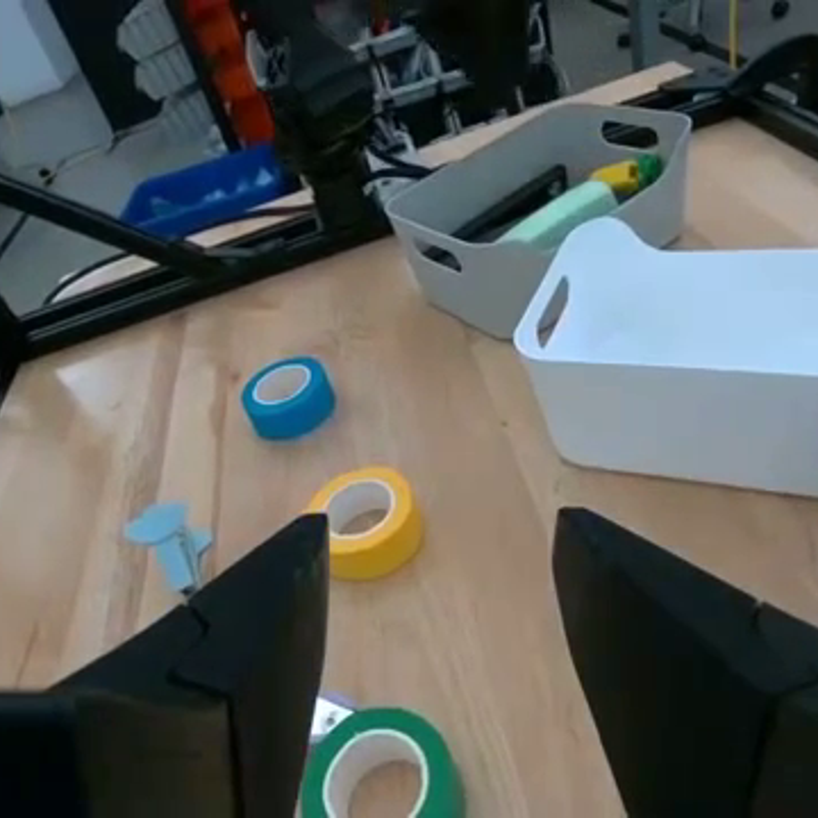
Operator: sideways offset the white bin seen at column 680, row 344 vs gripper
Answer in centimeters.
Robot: Right: 17.7cm.
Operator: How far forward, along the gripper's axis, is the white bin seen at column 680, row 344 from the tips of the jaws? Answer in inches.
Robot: ~13.3in.
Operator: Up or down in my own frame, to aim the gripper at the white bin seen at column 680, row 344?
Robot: Down.
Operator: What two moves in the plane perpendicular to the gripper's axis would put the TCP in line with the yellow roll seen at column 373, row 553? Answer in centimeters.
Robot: Left: 0.9cm, down: 14.6cm.
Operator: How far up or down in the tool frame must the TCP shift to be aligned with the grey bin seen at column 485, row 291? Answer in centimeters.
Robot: Down: 4.2cm.
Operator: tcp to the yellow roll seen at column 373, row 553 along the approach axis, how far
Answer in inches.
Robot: ~9.3in.
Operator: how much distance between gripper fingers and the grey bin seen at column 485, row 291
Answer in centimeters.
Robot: ~40.1cm.
